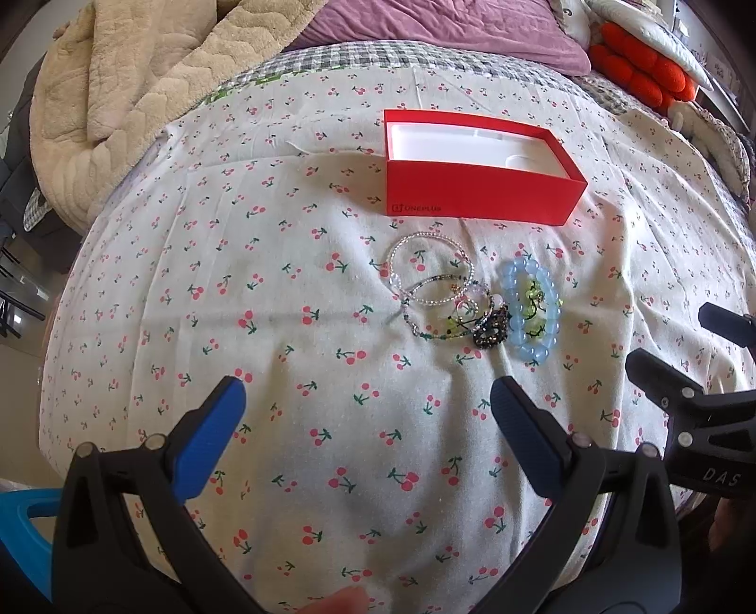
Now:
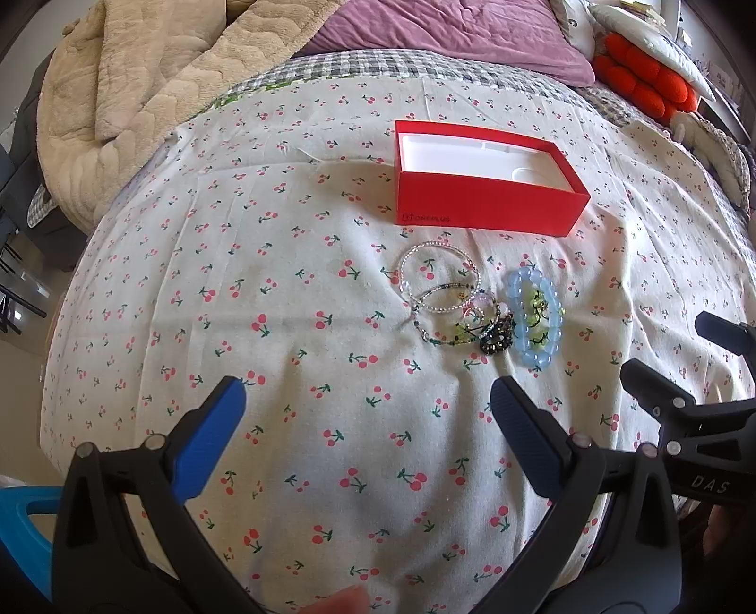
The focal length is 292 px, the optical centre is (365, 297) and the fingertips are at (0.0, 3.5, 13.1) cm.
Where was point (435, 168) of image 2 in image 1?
[426, 157]
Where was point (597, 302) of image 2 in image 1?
[596, 292]
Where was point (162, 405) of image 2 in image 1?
[152, 404]
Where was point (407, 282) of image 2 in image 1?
[396, 274]
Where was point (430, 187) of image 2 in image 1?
[421, 176]
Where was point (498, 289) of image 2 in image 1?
[492, 280]
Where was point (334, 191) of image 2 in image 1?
[323, 183]
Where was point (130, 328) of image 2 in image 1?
[121, 327]
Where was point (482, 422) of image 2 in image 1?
[476, 420]
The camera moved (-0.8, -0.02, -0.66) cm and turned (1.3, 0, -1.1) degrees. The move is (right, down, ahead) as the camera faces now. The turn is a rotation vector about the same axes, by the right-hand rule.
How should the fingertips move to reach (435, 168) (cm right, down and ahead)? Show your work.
Match in image 1: (426, 157)
Lens distortion: too large to triangulate
Estimated depth ≈ 23.5 cm
Right of the camera ≈ 6.2 cm
Down from the camera ≈ -11.4 cm
From the fingertips = (right, down, depth) − fingertips = (6.2, -11.4, 23.5) − (0.0, 3.5, 13.1) = (6.2, -14.9, 10.4) cm
Between the fingers? no
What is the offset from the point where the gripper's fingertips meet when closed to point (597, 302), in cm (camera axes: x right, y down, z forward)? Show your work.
Match in image 1: (596, 292)
Lens distortion: too large to triangulate
Estimated depth ≈ 19.7 cm
Right of the camera ≈ 20.5 cm
Down from the camera ≈ 0.4 cm
From the fingertips = (right, down, depth) − fingertips = (20.5, 0.4, 19.7) − (0.0, 3.5, 13.1) = (20.5, -3.1, 6.6) cm
Between the fingers? no
